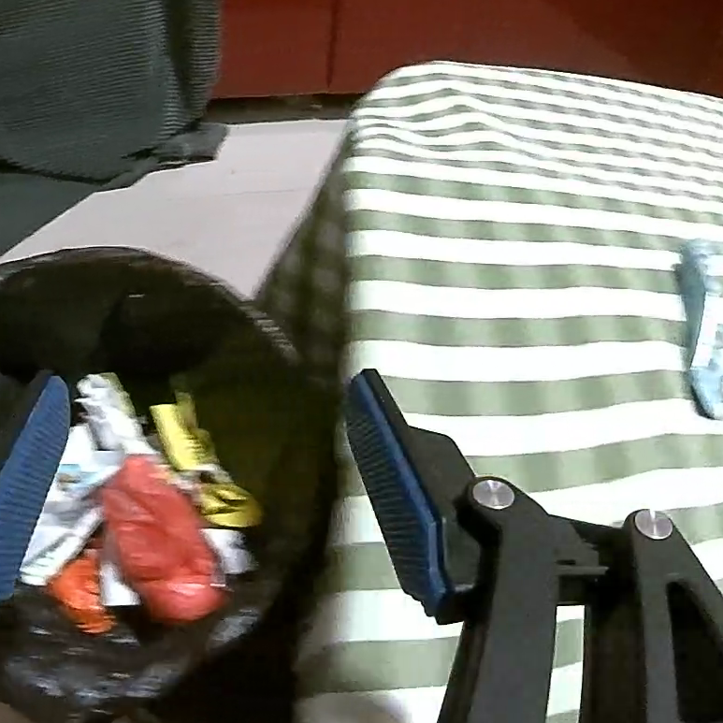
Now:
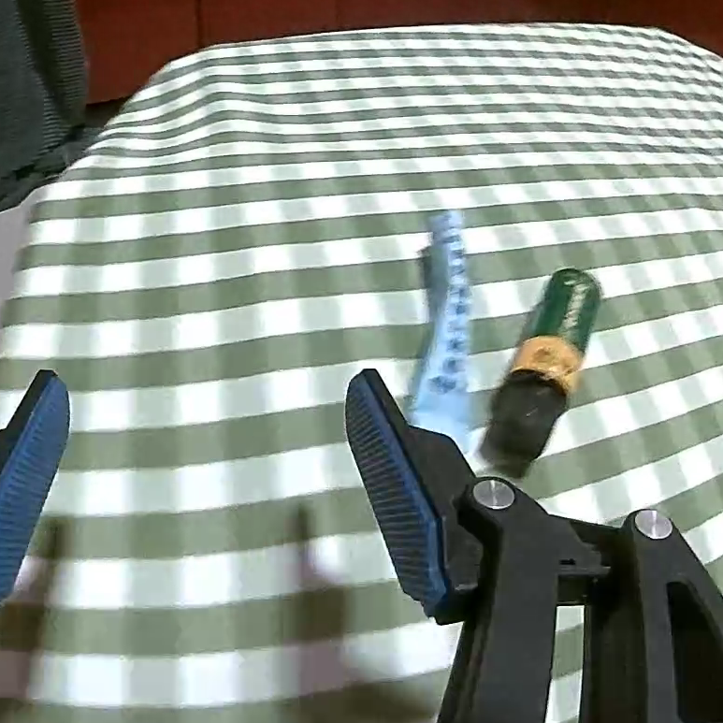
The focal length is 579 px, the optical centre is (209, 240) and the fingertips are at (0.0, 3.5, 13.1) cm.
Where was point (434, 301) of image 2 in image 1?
[692, 304]
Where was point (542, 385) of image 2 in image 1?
out of view
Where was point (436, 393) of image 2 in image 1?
[708, 373]
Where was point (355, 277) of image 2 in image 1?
[633, 278]
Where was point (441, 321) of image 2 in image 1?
[702, 319]
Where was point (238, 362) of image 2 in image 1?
[570, 333]
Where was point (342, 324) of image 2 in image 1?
[635, 312]
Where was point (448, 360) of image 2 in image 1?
[714, 348]
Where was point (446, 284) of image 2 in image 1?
[703, 293]
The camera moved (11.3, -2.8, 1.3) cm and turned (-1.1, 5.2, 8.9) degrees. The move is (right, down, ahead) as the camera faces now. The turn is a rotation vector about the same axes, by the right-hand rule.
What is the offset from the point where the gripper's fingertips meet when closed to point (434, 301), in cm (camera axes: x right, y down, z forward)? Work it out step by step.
In image 1: (692, 304)
Lens distortion: too large to triangulate
Estimated depth ≈ 19.0 cm
Right of the camera ≈ 7.8 cm
Down from the camera ≈ 2.1 cm
Offset = (right, down, depth) − fingertips = (7.8, 2.1, 19.0) − (0.0, 3.5, 13.1) = (7.8, -1.4, 5.9) cm
Is that point where the fingertips would close? no
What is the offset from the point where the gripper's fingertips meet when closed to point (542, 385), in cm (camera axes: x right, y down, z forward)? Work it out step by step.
In image 1: out of view, so can't triangulate
Estimated depth ≈ 14.8 cm
Right of the camera ≈ 9.9 cm
Down from the camera ≈ 4.3 cm
Offset = (right, down, depth) − fingertips = (9.9, 4.3, 14.8) − (0.0, 3.5, 13.1) = (9.9, 0.8, 1.7) cm
Is that point where the fingertips would close? no
